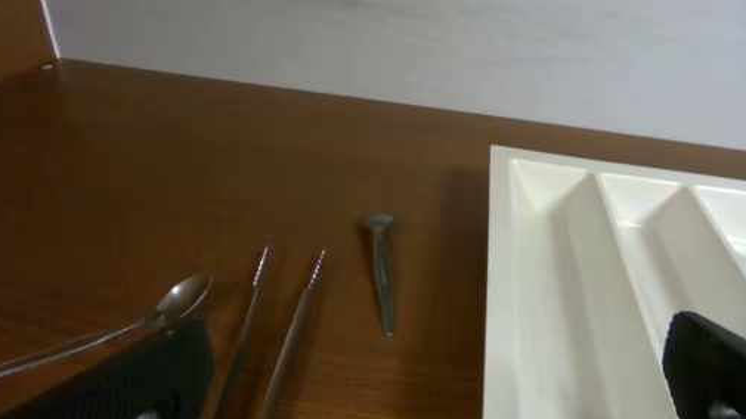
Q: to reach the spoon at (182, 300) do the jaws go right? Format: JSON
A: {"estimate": false}
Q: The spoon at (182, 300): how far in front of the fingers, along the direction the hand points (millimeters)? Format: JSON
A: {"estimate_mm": 165}
